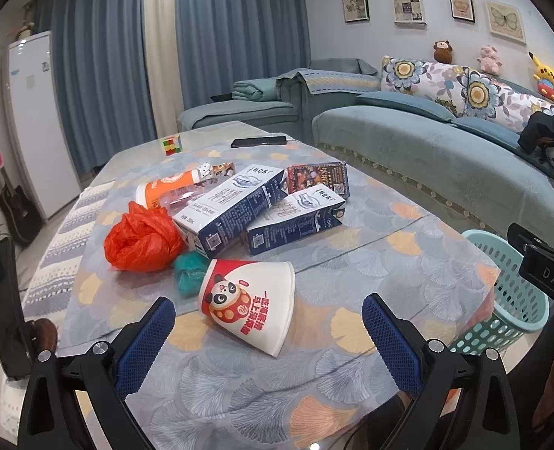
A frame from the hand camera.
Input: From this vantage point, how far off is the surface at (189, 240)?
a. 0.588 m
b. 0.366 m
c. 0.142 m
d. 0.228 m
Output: d.
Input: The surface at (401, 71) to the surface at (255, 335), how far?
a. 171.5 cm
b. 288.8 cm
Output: a.
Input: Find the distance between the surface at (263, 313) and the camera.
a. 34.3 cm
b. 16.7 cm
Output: b.
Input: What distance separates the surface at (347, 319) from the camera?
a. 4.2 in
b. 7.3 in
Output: b.
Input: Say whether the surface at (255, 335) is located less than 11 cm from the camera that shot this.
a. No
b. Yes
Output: a.
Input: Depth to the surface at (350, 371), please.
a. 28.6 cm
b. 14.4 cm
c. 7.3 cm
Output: b.
